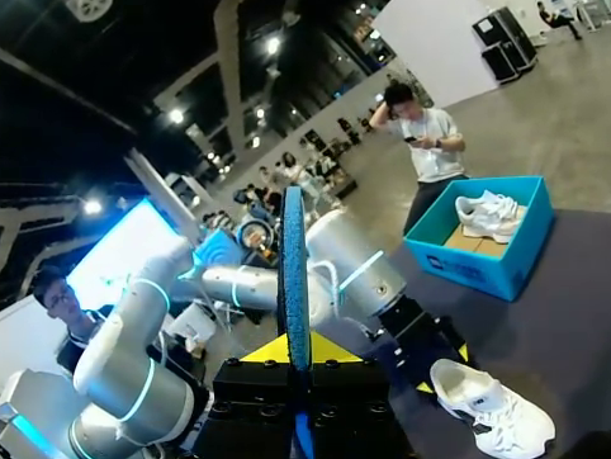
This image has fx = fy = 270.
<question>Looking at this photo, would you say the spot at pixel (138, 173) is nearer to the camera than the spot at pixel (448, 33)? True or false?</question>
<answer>false</answer>
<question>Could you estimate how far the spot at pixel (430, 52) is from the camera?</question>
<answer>4.49 meters</answer>
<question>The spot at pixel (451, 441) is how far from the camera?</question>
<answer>0.32 meters</answer>
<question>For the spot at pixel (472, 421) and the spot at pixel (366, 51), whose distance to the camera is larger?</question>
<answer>the spot at pixel (366, 51)</answer>
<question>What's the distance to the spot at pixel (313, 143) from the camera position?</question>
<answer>6.90 meters</answer>
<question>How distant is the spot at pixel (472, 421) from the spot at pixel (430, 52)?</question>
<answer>6.47 meters</answer>
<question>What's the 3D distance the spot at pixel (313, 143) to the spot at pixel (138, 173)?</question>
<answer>4.64 meters</answer>
